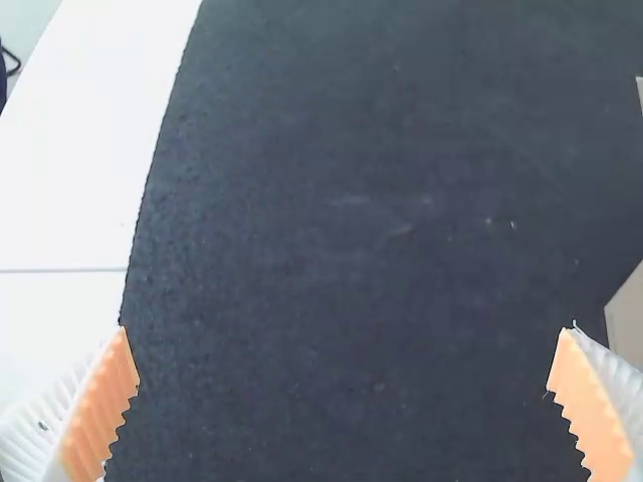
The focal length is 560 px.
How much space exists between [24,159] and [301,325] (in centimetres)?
38.0

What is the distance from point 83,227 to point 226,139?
0.516 feet

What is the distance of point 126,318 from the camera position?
1.301 feet

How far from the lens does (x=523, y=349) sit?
0.375 m

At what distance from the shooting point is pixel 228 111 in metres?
0.496

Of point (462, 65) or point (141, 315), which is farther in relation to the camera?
point (462, 65)

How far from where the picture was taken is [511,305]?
1.285 feet

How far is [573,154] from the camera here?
45.8 centimetres

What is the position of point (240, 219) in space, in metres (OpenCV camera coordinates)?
(-0.084, -0.025, 0.437)

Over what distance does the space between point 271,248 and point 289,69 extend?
0.203m

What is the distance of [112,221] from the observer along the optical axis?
18.09 inches

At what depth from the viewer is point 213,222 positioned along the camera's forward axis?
0.436 m

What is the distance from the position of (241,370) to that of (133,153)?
9.90 inches

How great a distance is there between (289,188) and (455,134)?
153 millimetres

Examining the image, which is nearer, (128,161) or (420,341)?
(420,341)

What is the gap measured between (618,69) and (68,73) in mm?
648

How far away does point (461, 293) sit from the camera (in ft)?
1.307

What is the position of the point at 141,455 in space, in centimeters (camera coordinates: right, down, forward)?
(-14.6, 14.5, 34.5)

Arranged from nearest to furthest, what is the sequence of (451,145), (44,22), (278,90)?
(451,145)
(278,90)
(44,22)

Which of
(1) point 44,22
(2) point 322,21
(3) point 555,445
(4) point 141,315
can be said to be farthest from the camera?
(1) point 44,22

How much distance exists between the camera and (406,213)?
43.3cm

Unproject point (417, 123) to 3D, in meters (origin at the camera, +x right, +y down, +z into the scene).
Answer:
(0.063, -0.114, 0.479)

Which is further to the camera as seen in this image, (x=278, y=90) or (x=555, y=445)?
(x=278, y=90)
